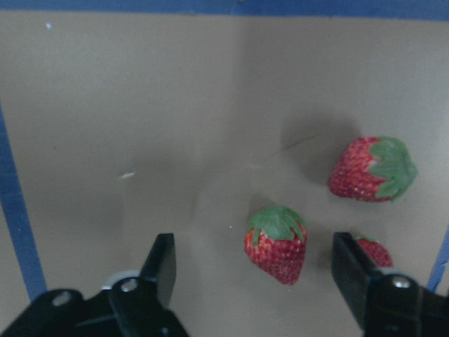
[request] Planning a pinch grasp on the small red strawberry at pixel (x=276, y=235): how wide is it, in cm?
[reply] Probably around 2.9 centimeters.
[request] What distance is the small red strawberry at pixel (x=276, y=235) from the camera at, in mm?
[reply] The small red strawberry at pixel (x=276, y=235) sits about 148 millimeters away.
